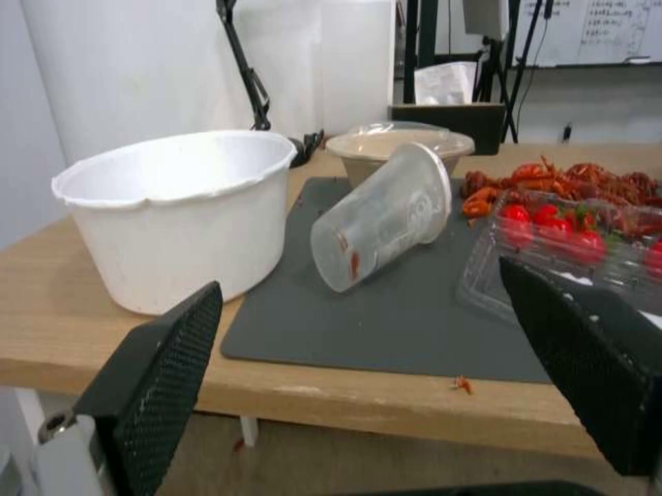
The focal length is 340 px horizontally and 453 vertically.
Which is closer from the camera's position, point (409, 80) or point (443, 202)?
point (443, 202)

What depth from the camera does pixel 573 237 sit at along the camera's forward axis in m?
0.33

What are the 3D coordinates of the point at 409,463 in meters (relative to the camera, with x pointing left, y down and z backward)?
(-0.261, 0.523, -1.090)

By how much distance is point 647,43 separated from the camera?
2.16m

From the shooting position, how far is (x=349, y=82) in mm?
729

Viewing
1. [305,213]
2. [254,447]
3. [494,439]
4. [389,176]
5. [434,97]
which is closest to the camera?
[494,439]

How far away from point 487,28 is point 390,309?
1.25 meters

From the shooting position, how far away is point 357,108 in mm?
747

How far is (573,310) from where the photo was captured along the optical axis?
0.268ft

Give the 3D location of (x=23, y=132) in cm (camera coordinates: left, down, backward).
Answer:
(73.9, -21.5, -80.3)

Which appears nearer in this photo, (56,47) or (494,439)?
(494,439)

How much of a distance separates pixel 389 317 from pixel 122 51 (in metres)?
0.88

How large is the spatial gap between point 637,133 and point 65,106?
3426 mm

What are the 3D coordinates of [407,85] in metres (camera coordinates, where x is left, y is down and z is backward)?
(-0.289, -0.461, -1.242)

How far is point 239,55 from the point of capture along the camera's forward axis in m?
0.69

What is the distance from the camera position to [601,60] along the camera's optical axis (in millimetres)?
2218

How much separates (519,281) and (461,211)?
371 millimetres

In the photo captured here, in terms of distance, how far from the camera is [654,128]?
8.031ft

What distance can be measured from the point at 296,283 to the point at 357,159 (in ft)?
0.55

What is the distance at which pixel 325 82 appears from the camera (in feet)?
2.42

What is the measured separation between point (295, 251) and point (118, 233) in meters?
0.18

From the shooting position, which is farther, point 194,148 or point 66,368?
point 194,148

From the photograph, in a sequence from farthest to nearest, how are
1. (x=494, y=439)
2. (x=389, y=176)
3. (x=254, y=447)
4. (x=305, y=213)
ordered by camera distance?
(x=254, y=447) > (x=305, y=213) > (x=389, y=176) > (x=494, y=439)
